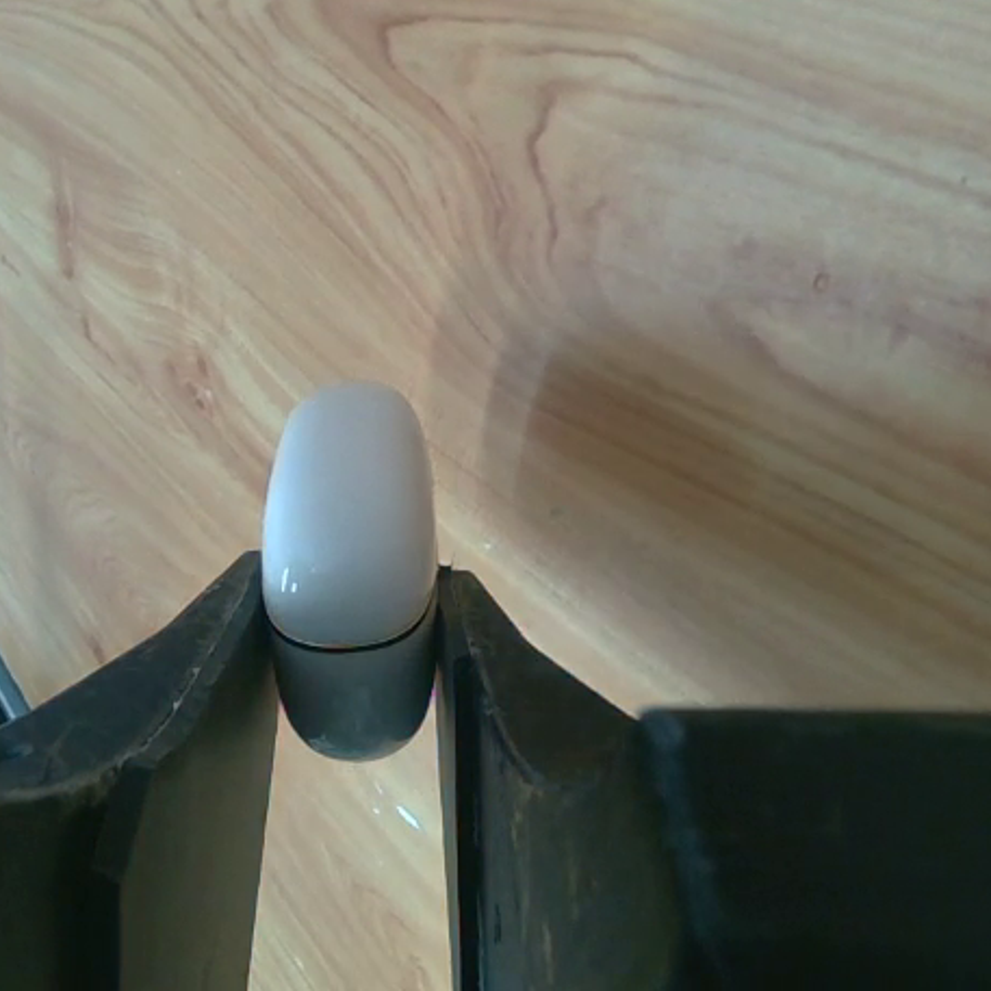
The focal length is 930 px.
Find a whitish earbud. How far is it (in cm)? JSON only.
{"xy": [350, 525], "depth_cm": 11.6}
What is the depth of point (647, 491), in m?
0.14
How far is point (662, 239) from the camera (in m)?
0.13
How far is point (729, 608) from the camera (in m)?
0.14
